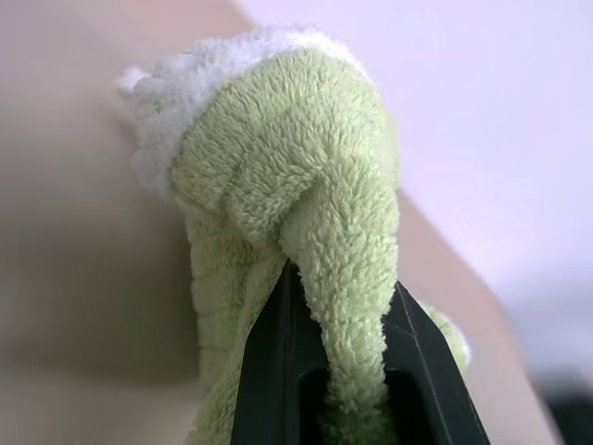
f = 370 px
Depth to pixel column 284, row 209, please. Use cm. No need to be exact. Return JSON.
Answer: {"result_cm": 7}
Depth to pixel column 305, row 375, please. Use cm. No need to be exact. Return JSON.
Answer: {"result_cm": 6}
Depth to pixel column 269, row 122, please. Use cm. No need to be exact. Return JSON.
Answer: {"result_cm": 8}
